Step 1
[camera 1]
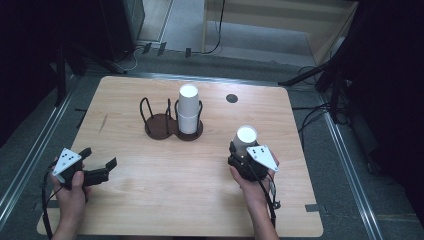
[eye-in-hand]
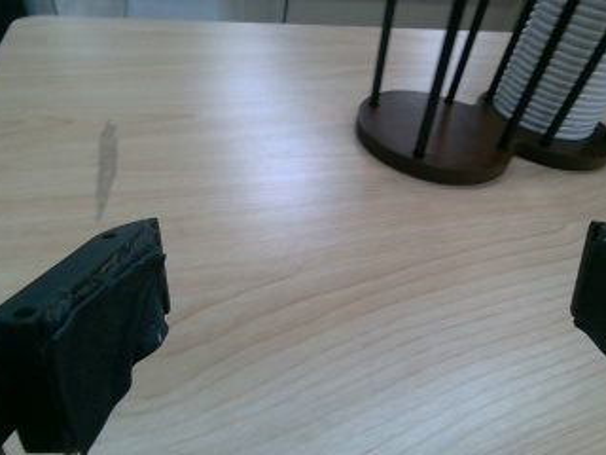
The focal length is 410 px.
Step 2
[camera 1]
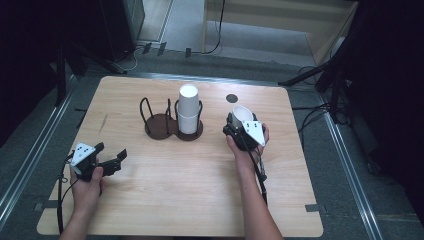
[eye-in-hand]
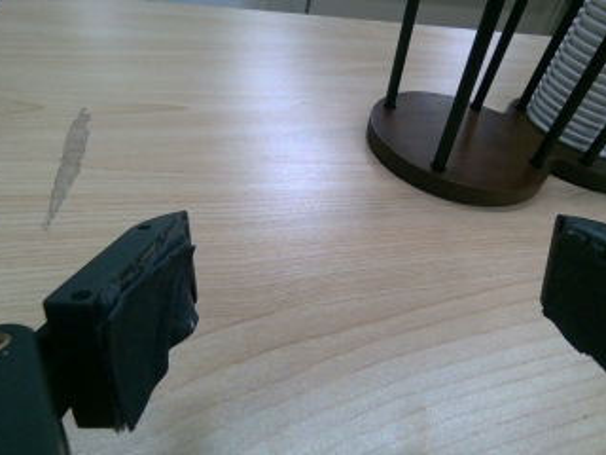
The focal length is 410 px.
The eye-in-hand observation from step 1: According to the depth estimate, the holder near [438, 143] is 26 cm from the camera.
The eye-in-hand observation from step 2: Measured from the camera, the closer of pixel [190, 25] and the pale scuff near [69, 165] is the pale scuff near [69, 165].
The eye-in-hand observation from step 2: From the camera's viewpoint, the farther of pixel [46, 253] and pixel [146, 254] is pixel [46, 253].
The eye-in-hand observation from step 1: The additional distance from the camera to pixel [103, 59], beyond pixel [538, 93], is 5 cm.
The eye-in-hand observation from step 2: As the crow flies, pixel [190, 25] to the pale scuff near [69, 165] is 20 cm.
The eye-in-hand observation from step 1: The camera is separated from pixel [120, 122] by 26 cm.
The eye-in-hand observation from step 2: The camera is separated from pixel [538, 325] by 15 cm.
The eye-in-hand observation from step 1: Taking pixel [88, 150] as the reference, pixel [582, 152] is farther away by 4 cm.
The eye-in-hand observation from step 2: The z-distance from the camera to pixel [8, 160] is 19 cm.
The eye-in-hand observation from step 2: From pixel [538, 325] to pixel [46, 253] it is 19 cm.
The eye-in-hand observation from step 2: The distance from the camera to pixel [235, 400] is 12 cm.
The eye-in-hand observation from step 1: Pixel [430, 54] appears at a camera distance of 42 cm.
